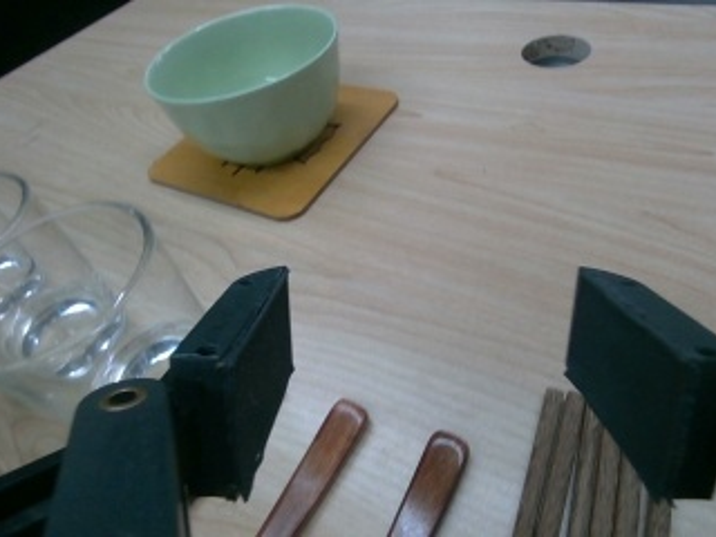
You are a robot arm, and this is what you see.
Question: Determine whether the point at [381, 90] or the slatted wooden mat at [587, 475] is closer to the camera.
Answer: The slatted wooden mat at [587, 475]

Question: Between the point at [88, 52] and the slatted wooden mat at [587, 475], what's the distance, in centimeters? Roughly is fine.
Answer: 62 centimeters

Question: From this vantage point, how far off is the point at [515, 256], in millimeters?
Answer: 237 millimeters

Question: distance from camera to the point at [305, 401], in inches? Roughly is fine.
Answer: 8 inches

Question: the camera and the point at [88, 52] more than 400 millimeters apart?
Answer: Yes

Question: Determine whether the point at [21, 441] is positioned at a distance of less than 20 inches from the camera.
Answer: Yes

